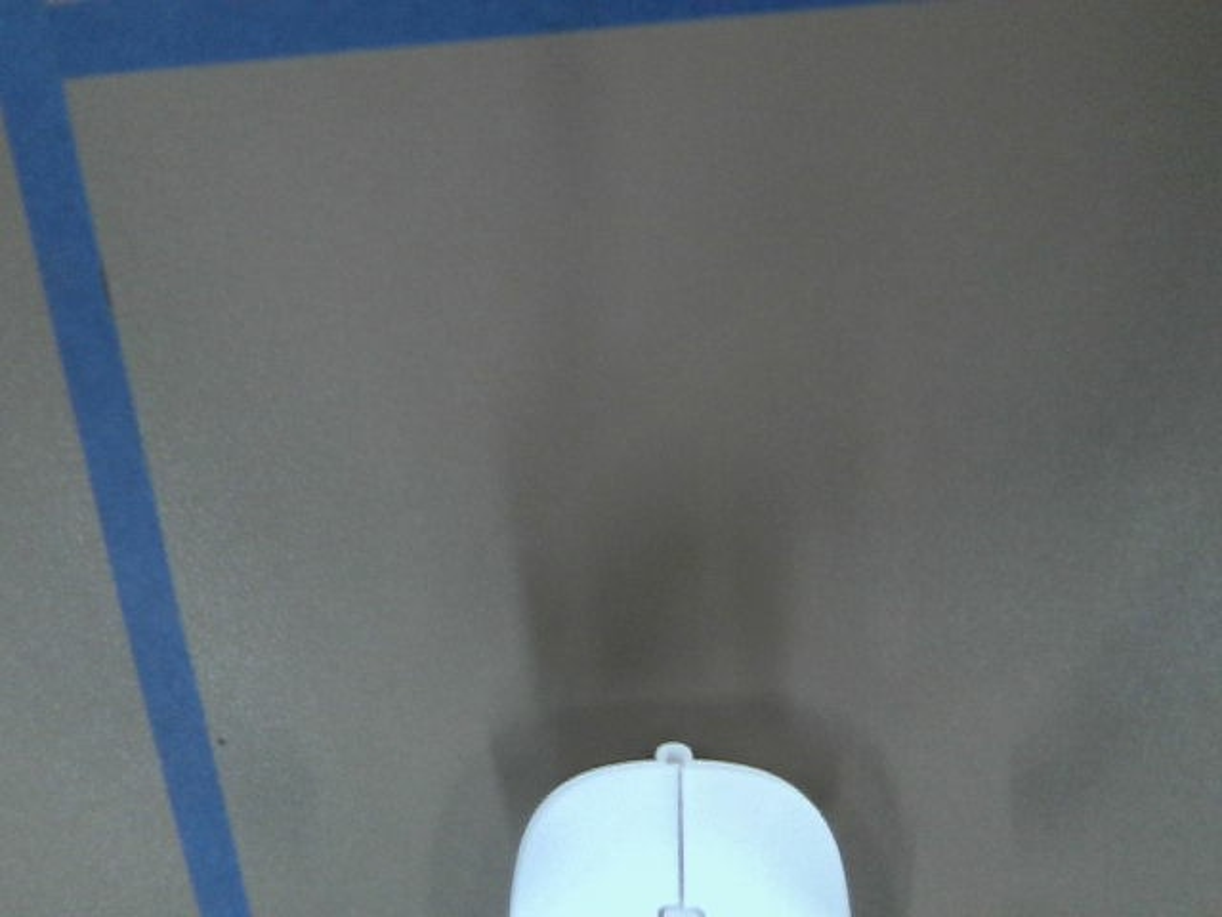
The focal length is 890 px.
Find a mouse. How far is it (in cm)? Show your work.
Pixel: (676, 831)
Opposite edges: (526, 829), (829, 829)
Size in the image = 829 − 526 = 303 px
Real size ≈ 5.1 cm
Depth = focal length × real size / size in the image = 890 × 5.1 / 303 = 15.0 cm
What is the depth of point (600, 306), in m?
0.142
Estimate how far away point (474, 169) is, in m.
0.137
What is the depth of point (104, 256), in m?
0.141
